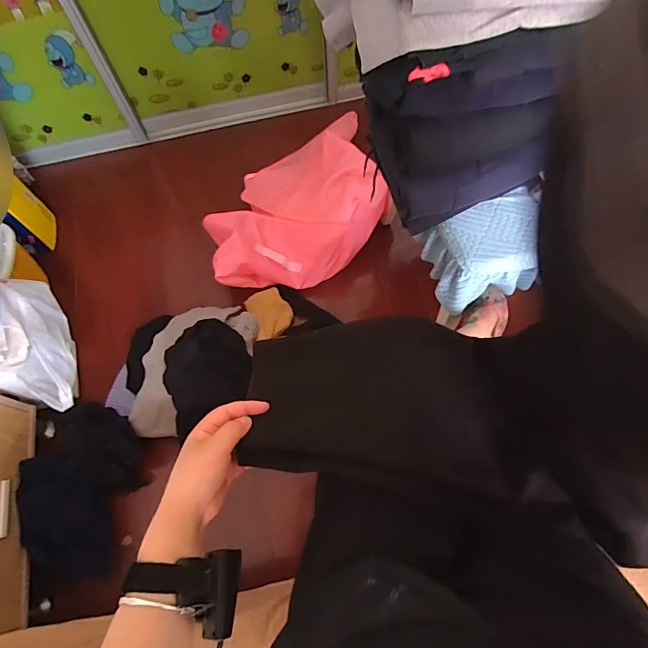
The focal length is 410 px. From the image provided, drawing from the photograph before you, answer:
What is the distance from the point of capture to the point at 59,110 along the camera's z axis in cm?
130.8

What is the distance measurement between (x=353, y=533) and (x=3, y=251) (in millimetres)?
1174

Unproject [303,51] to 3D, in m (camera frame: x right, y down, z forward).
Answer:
(-0.067, -0.904, 1.372)

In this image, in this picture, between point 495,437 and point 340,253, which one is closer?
point 495,437

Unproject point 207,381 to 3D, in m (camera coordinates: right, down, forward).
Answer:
(-0.267, 0.132, 0.949)

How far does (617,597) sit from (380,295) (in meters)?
1.104

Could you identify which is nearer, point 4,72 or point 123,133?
point 4,72

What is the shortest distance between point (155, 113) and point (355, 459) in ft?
4.781

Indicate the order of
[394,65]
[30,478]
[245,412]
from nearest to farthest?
[245,412] → [394,65] → [30,478]

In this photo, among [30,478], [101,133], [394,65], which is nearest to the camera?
[394,65]

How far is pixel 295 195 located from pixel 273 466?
99.8 cm

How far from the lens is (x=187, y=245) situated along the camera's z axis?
145.5cm

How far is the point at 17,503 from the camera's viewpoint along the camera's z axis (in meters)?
0.927

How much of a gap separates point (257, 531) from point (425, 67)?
97.8 centimetres

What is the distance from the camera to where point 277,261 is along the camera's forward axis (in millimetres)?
1182

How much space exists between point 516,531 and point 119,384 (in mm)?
1080

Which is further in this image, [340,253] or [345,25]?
[340,253]

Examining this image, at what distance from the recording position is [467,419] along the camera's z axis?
0.475 m

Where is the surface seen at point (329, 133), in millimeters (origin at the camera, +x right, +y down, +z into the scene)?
(17, -578, 1255)

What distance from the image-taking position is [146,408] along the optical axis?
3.324 ft

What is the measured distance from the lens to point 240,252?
1.120 m

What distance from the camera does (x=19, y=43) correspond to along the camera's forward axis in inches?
43.30

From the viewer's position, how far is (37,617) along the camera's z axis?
941mm
